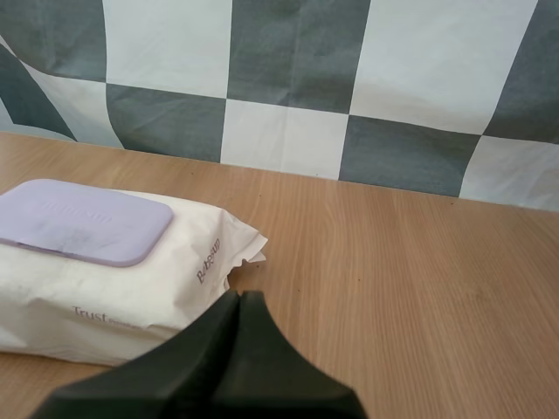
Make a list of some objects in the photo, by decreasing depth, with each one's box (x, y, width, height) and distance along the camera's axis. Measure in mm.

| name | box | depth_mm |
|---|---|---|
| checkered cloth | [0, 0, 559, 210] | 383 |
| white wet wipes pack | [0, 191, 266, 174] | 179 |

